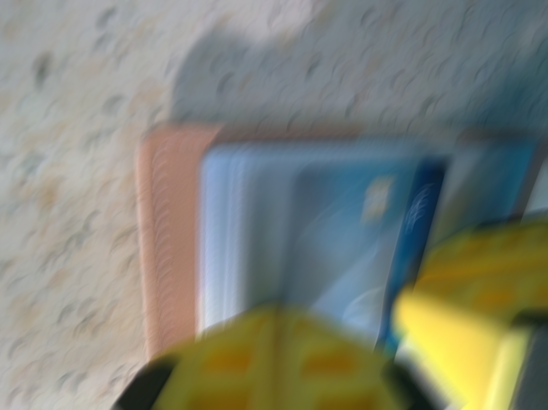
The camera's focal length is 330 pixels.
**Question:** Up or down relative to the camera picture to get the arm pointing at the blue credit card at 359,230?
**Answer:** Up, toward the blue credit card at 359,230.

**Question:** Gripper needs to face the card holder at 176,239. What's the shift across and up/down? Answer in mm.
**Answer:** That's 24 mm left and 30 mm up.

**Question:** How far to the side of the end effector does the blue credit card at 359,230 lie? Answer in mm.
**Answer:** From here, 24 mm right.

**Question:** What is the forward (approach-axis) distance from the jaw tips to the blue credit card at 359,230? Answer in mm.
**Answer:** It's 17 mm.

